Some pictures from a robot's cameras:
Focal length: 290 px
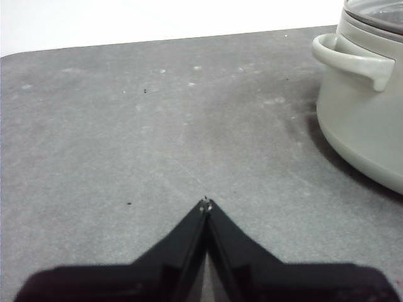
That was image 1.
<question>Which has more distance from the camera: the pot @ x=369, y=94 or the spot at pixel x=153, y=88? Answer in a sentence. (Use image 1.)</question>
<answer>Of the spot at pixel x=153, y=88 and the pot @ x=369, y=94, the camera is farther from the spot at pixel x=153, y=88.</answer>
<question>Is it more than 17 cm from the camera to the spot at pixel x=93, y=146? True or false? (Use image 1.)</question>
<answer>true</answer>
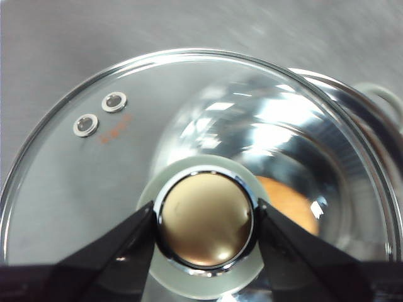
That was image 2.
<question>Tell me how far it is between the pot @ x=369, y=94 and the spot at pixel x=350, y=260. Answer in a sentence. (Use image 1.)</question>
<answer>Measured point to point, the pot @ x=369, y=94 and the spot at pixel x=350, y=260 are 12.7 cm apart.</answer>
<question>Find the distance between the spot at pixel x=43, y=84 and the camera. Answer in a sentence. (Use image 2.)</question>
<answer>The distance between the lens and the spot at pixel x=43, y=84 is 42.3 cm.</answer>
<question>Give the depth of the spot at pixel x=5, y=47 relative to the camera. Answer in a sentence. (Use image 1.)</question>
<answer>The depth of the spot at pixel x=5, y=47 is 64.6 cm.</answer>
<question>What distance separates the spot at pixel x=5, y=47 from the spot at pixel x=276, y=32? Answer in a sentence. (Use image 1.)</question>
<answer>The distance from the spot at pixel x=5, y=47 to the spot at pixel x=276, y=32 is 62.2 cm.</answer>
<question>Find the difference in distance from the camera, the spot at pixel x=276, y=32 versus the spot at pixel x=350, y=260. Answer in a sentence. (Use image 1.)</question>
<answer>Seen from the camera, the spot at pixel x=276, y=32 lies further off than the spot at pixel x=350, y=260 by about 46.8 cm.</answer>
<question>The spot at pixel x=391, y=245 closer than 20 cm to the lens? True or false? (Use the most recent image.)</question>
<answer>true</answer>
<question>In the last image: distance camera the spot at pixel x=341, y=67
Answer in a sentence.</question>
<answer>The spot at pixel x=341, y=67 has a depth from the camera of 44.6 cm.</answer>
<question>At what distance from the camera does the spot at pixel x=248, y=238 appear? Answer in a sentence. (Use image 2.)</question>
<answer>The spot at pixel x=248, y=238 lies at roughly 11.0 cm from the camera.</answer>
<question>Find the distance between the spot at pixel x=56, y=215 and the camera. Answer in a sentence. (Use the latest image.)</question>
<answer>Measured from the camera, the spot at pixel x=56, y=215 is 16.6 cm away.</answer>
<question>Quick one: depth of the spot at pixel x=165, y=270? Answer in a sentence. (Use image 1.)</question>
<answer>The spot at pixel x=165, y=270 appears at a camera distance of 5.7 cm.</answer>
